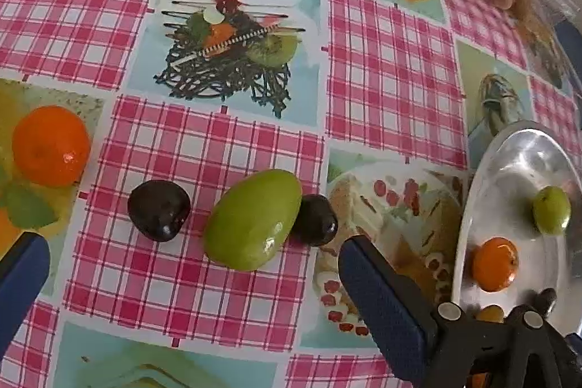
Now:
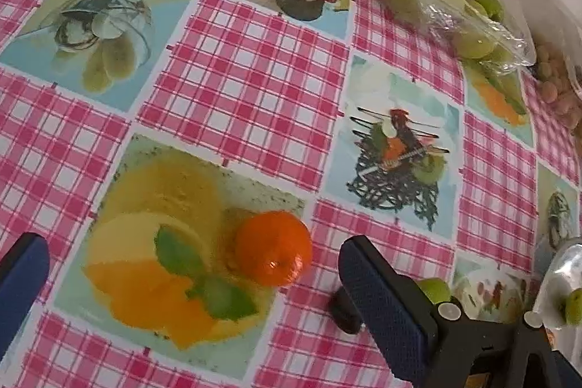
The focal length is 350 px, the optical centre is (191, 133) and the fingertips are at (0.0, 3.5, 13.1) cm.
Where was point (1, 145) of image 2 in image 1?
out of view
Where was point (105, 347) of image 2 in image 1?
out of view
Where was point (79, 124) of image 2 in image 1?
out of view
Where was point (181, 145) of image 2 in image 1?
out of view
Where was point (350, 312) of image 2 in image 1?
[149, 215]
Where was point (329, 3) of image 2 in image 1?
out of view
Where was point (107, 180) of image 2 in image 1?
out of view
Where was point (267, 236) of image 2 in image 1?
[27, 129]
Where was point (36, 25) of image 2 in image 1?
out of view
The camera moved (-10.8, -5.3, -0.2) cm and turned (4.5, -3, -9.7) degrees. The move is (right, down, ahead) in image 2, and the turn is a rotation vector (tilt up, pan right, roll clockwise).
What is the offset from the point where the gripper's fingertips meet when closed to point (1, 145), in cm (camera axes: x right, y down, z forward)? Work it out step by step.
Same point in image 1: out of view, so can't triangulate
Depth by eye: about 20.5 cm
Right of the camera: about -12.4 cm
Down from the camera: about 0.8 cm
Offset = (right, down, depth) - fingertips = (-12.4, 0.8, 20.5) - (0.0, 3.5, 13.1) = (-12.4, -2.7, 7.4) cm
Between the fingers? no
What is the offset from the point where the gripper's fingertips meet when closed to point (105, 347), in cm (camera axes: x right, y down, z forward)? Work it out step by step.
Same point in image 1: out of view, so can't triangulate
Depth by eye: about 16.3 cm
Right of the camera: about -4.8 cm
Down from the camera: about 11.8 cm
Offset = (right, down, depth) - fingertips = (-4.8, 11.8, 16.3) - (0.0, 3.5, 13.1) = (-4.8, 8.3, 3.2) cm
Between the fingers? no
